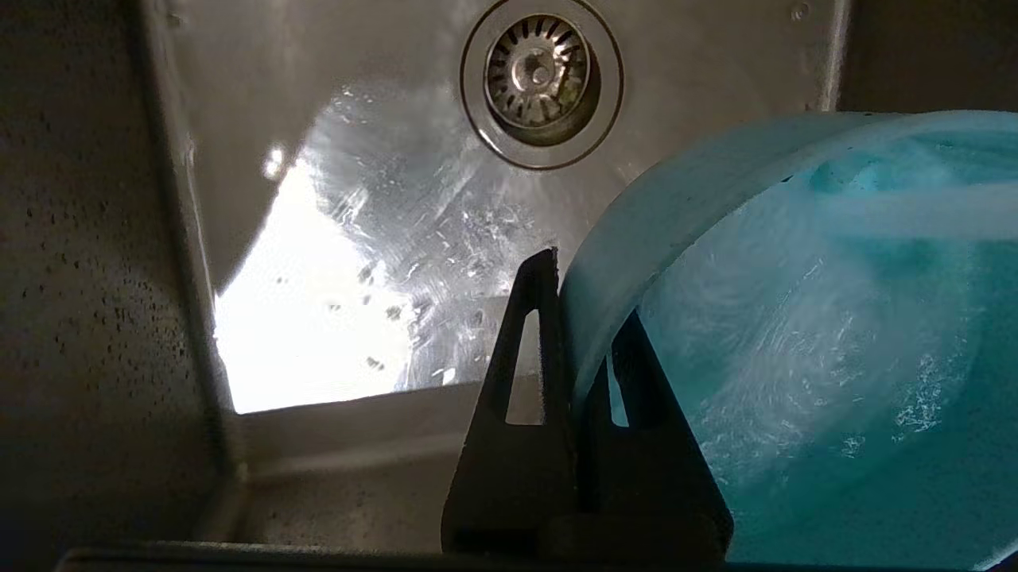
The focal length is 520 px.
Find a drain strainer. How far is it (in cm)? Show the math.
Location: (542, 92)
Edges: (461, 84), (621, 84)
Size in the image = 621 - 461 = 160 px
Real size: about 12.0 cm
Depth = focal length * real size / size in the image = 520 * 12.0 / 160 = 39.0 cm
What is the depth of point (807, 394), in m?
0.15
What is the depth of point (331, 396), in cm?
37.5
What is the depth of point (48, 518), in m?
0.20
